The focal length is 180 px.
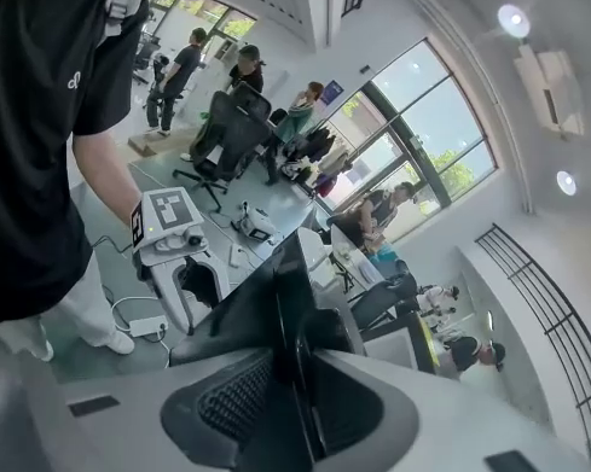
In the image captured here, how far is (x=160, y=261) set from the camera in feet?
0.706

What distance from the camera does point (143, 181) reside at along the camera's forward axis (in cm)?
153.3

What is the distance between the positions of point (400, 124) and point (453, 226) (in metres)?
2.772

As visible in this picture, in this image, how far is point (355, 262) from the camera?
175.3 cm

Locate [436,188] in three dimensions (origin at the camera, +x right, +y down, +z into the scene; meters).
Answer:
(3.477, -1.258, 3.849)

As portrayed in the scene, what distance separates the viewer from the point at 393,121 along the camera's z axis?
11.137ft

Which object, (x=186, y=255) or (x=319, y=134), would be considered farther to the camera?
(x=319, y=134)

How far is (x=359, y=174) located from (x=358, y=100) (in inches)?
63.78

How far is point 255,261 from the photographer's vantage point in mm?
1889

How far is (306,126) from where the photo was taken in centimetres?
358.5

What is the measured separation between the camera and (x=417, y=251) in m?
4.245

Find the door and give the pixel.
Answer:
(262, 304)

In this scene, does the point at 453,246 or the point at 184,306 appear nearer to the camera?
the point at 184,306

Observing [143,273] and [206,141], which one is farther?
[206,141]

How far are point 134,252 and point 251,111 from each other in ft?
4.608

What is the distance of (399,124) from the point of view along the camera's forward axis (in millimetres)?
3413

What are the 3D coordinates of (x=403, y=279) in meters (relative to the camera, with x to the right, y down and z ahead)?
(0.709, 0.272, 1.070)

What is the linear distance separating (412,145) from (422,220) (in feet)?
6.374
